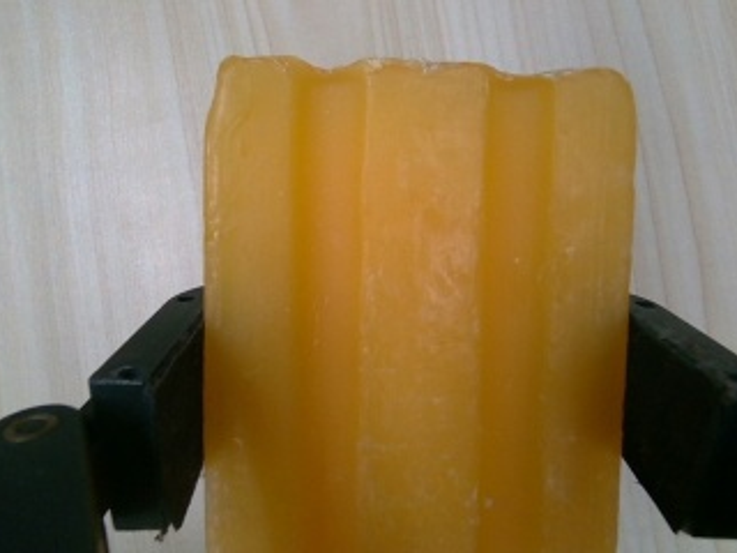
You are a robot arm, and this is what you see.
Q: I want to know how far the ridged orange block at 420,289 is from the camera. Give it in meters.
A: 0.076
Q: Which one's further back, point 477,314 or point 17,167?
A: point 17,167
Q: Which sits in front relative to the camera, point 109,275 or point 431,91?
A: point 431,91
Q: Next, the distance between point 431,91 and the ridged orange block at 420,289. Give it in meters.
A: 0.030
Q: Point 643,120 is it farther from camera than point 298,342? (Y/N)
A: Y
Q: What is the Euclidean distance between point 109,275 and point 457,220? Give it in meters.
A: 0.155
Q: How far into the scene is point 457,220, counting from the camera? Give it in meters.
A: 0.076
